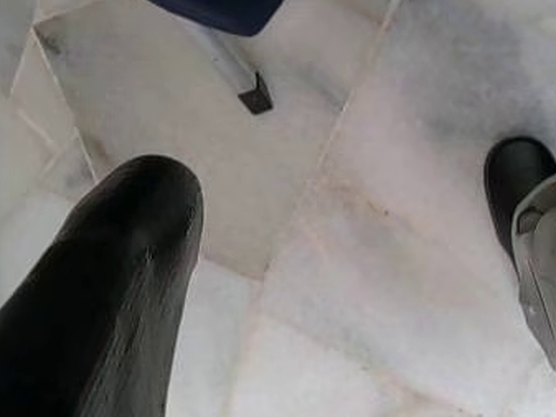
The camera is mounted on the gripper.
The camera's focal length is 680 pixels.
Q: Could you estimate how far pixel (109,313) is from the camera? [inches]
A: Roughly 2.6 in from the viewpoint.
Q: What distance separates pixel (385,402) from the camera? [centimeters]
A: 64.2 cm from the camera.
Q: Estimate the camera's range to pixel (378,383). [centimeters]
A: Maybe 64.0 cm.
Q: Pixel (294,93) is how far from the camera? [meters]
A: The depth is 0.609 m.
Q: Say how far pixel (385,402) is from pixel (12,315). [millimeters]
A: They're about 616 mm apart.
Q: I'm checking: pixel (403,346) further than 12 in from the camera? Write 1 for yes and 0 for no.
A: 1
